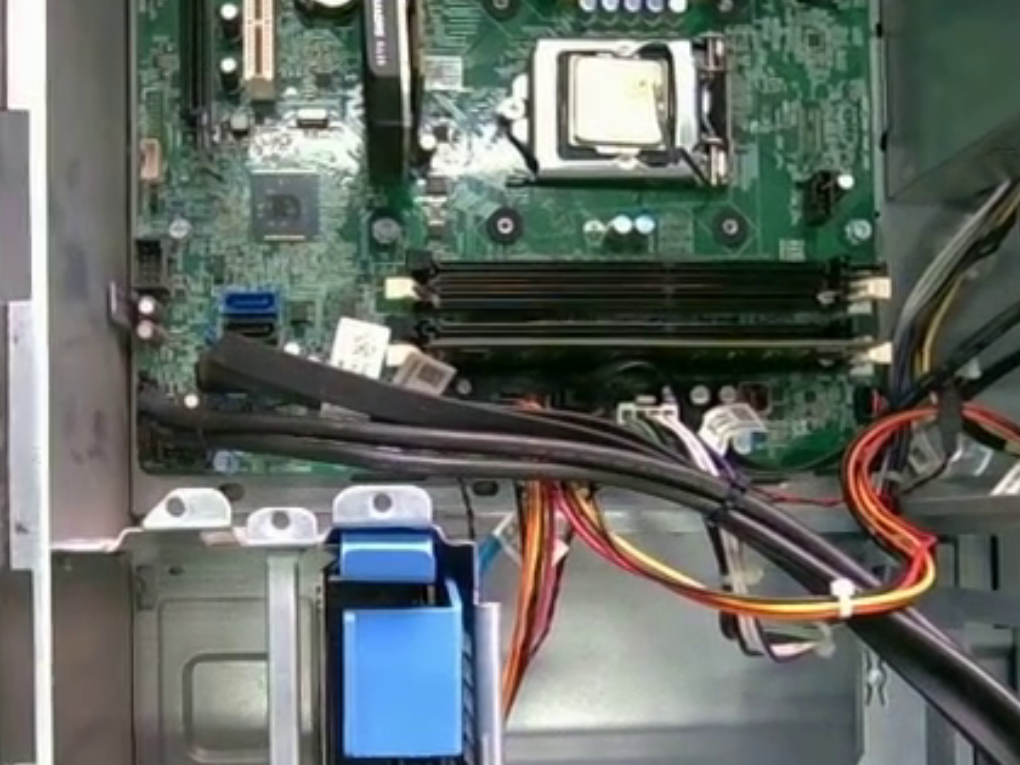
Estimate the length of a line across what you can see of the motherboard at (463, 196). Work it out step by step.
Physical size ≈ 24.3 cm
Edges: (137, 196), (875, 196)
Size in the image = 875 − 137 = 738 px
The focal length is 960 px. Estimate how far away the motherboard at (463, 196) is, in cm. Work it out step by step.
Depth = focal length × physical size / size in the image = 960 × 24.3 / 738 = 31.6 cm
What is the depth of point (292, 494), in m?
0.313
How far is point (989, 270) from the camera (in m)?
0.325
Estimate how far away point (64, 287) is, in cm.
24.3
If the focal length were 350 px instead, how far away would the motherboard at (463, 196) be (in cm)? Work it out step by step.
Depth = focal length × physical size / size in the image = 350 × 24.3 / 738 = 11.5 cm
